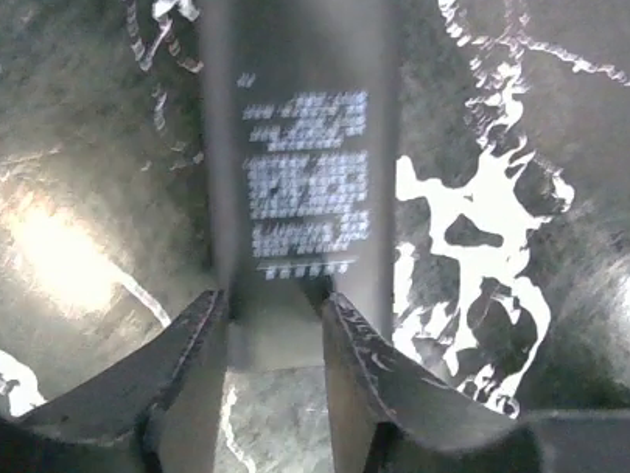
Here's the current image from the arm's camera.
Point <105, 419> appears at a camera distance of 2.7 inches.
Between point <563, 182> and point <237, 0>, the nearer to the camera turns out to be point <237, 0>.
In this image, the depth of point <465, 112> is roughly 6.2 inches.
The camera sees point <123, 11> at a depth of 5.4 inches.
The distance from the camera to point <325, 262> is 5.9 inches.
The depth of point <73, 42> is 5.5 inches.
